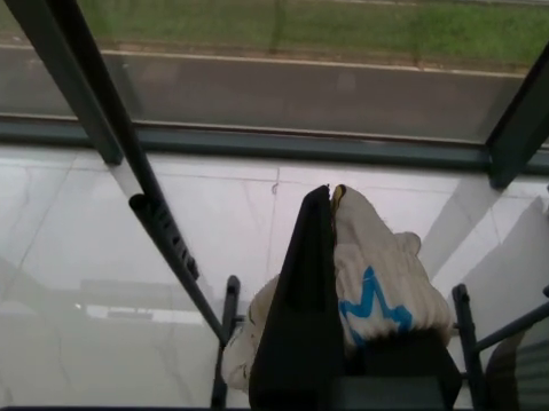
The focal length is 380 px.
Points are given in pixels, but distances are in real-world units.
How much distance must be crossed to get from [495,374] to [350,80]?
996 mm

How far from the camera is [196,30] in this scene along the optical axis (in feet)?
3.828

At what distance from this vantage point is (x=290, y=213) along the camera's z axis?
135.0 centimetres

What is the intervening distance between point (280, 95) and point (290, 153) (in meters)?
0.231

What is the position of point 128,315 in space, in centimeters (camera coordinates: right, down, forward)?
(-44.7, 33.9, 117.2)

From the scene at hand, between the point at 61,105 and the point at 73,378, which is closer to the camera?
the point at 73,378

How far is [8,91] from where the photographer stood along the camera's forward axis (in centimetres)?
142.6

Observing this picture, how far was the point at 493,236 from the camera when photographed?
128.4 cm

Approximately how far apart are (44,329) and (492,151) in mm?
1674

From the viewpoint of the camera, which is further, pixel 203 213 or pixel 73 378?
pixel 203 213

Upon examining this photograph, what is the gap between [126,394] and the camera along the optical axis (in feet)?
3.449

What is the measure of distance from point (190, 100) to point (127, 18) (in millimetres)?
331

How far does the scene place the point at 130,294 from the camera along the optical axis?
120.9 centimetres

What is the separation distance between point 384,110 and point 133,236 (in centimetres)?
100.3

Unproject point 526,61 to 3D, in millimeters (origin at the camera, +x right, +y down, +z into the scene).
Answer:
(815, -468, 1147)

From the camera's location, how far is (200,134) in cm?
149.2

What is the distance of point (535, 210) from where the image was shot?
1.338 m

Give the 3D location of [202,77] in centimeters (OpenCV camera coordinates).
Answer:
(-24.9, -44.6, 130.9)

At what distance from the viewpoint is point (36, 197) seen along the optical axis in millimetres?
1420

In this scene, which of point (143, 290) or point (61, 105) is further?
point (61, 105)

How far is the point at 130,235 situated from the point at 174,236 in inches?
32.21
